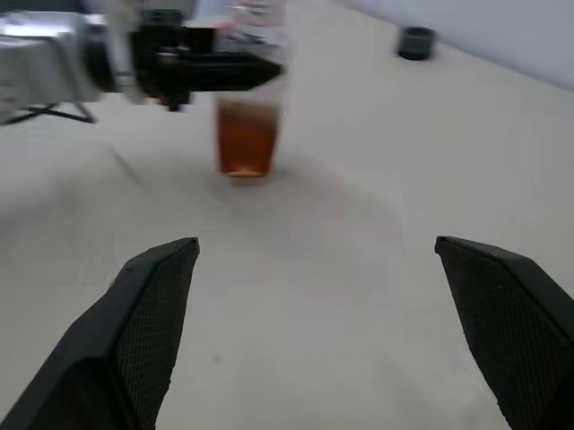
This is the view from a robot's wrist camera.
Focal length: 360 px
more remote of point [145, 371] and point [111, 30]: point [111, 30]
point [224, 134] depth value: 31 centimeters
point [27, 108] depth value: 26 centimeters
camera depth of point [266, 86]: 28 centimeters
point [155, 307] distance from point [266, 86]: 24 centimeters
depth of point [63, 33]: 24 centimeters
point [27, 108]–point [111, 30] distance: 9 centimeters
